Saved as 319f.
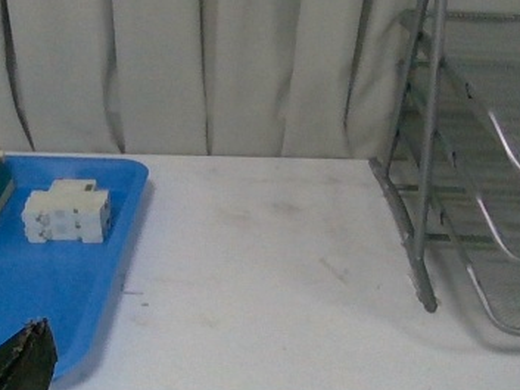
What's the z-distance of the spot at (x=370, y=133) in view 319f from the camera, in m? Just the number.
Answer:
0.744
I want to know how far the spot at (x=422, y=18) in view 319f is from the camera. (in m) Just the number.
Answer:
0.580
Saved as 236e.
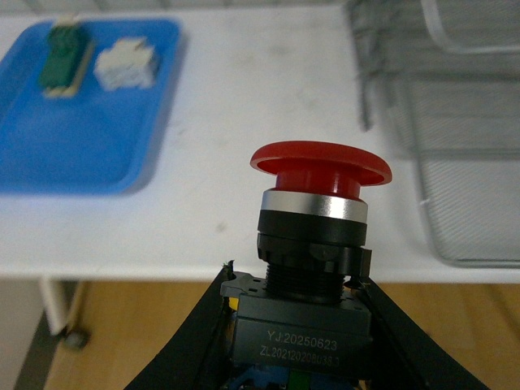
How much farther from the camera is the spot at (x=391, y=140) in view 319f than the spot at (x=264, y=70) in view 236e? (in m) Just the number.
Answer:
0.207
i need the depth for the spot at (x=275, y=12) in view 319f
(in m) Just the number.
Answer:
0.662
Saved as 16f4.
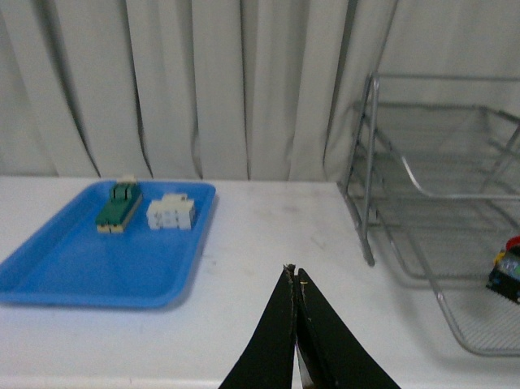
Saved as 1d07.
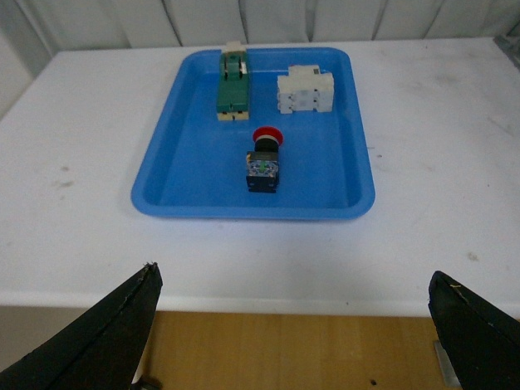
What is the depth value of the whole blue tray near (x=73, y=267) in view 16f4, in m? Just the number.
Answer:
0.502
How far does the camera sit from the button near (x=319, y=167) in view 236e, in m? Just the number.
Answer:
0.079
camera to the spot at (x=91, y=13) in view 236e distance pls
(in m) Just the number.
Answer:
0.594
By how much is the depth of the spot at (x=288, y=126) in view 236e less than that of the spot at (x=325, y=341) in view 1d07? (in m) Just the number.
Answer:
0.448
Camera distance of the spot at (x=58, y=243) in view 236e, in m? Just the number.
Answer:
0.373
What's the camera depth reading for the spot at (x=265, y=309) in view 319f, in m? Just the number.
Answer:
0.504
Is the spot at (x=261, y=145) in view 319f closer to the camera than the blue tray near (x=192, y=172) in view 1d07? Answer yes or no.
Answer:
No.
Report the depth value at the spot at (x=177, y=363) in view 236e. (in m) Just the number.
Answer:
0.063
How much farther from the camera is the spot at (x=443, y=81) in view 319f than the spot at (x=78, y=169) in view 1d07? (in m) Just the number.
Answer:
0.128
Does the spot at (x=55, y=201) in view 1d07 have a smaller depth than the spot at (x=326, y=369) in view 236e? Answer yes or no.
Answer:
No.
